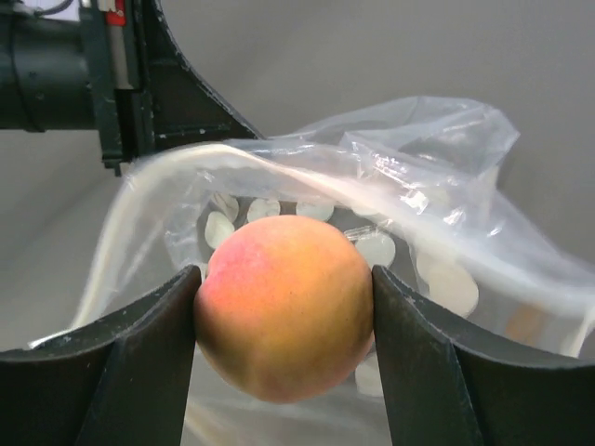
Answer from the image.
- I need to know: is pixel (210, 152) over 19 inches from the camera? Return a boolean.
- False
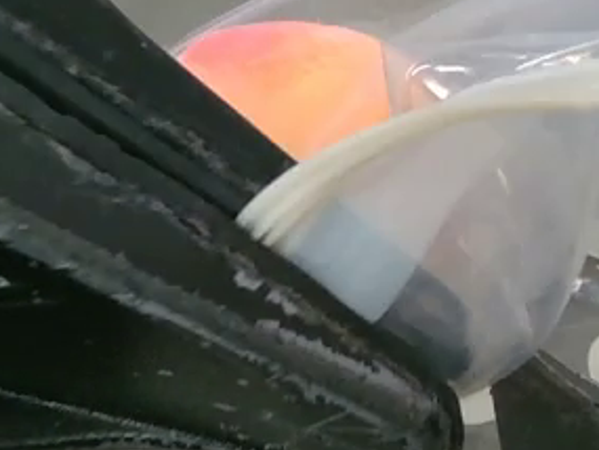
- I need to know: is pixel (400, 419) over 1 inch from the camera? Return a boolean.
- True
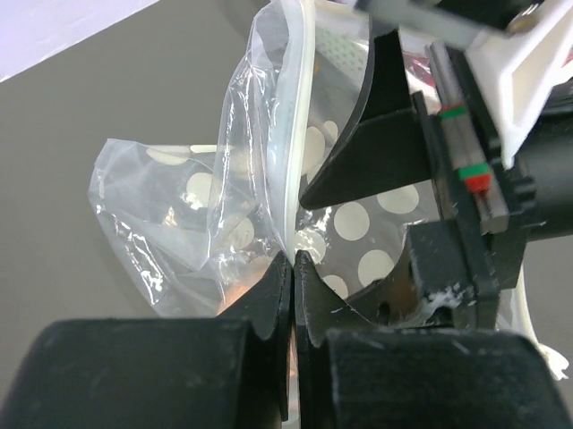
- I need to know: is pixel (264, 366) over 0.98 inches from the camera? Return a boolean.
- True
